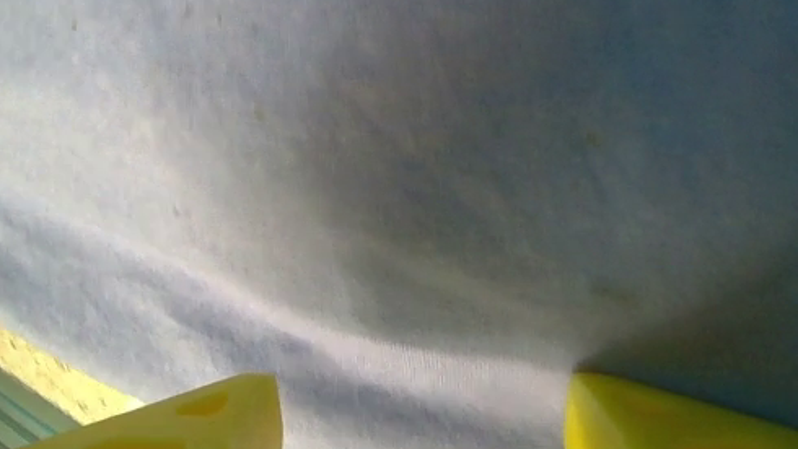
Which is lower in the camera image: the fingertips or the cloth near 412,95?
the fingertips
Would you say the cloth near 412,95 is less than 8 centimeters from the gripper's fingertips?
yes
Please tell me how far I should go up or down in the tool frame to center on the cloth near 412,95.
up 4.2 centimeters
